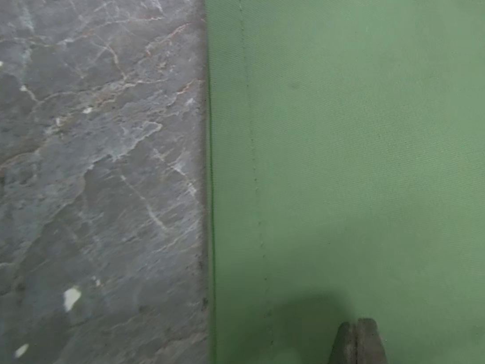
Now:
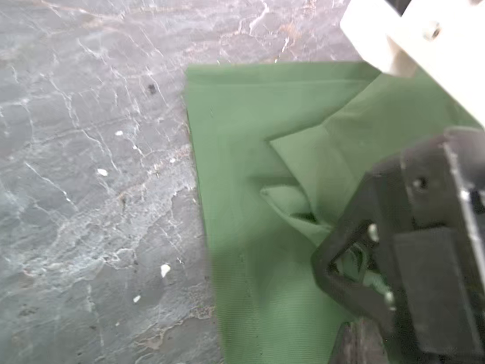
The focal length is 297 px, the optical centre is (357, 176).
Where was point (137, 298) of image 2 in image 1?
[22, 349]
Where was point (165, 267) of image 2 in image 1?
[71, 294]
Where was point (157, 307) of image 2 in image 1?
out of view
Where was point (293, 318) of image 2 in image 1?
out of view
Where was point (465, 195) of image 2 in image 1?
moved
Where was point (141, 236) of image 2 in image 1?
[31, 241]
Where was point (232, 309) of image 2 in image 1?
[185, 361]
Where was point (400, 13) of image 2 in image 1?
moved
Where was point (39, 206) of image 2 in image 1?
out of view
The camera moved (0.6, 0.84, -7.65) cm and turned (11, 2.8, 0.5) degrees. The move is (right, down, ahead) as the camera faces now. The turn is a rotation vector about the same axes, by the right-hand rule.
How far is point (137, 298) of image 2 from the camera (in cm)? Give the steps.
Match in image 1: (22, 349)
Lens distortion: small, but non-square pixels can throw off triangulation
Estimated depth ~ 15.1 cm
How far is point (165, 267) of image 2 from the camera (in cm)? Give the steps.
Match in image 1: (71, 294)
Lens distortion: small, but non-square pixels can throw off triangulation
Estimated depth ~ 16.0 cm
